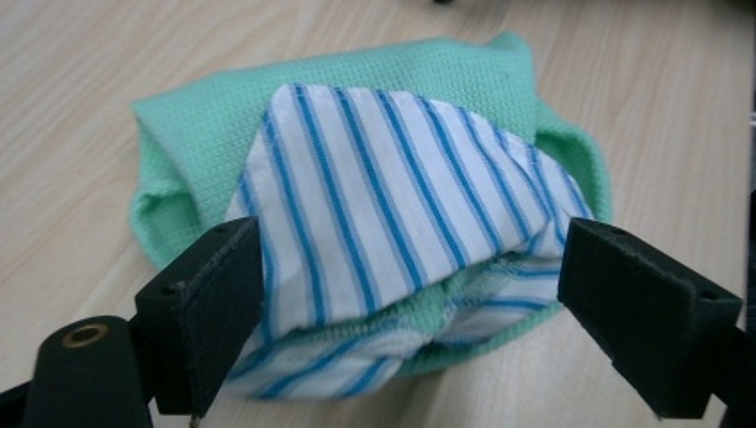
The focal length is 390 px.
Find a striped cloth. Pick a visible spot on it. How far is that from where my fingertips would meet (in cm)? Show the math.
Where the fingertips would meet: at (411, 239), depth ≈ 11.4 cm
Striped cloth: at (398, 193), depth ≈ 11.4 cm
Forward = object depth − fingertip depth = 11.4 − 11.4 = 0.0 cm
Right of the fingertips ≈ -0.4 cm
Down from the fingertips ≈ -1.4 cm
Total distance = √(forward² + right² + down²) = √(0.0² + (-0.4)² + (-1.4)²) = 1.5 cm
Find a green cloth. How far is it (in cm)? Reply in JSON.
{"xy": [198, 120], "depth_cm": 13.8}
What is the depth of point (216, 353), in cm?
7.0
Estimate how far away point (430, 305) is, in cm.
12.4
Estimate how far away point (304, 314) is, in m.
0.10
